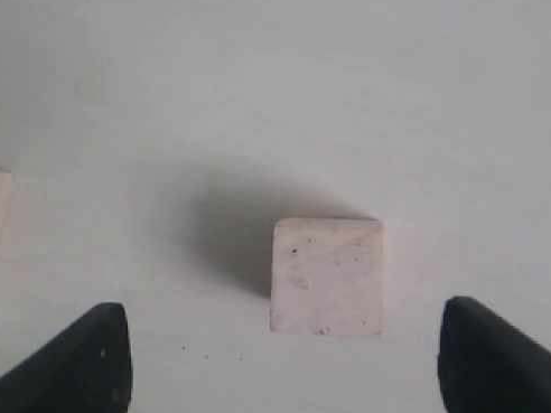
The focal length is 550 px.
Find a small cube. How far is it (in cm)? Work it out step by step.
Pixel: (328, 293)
Edges: (272, 277), (381, 277)
Apparent span = 381 - 272 = 109 px
Physical span ~ 3.8 cm
Distance from the camera = focal length * physical span / apparent span = 550 * 3.8 / 109 = 19.2 cm
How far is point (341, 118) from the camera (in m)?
0.234
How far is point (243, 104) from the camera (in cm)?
24.1
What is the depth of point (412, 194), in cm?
22.9
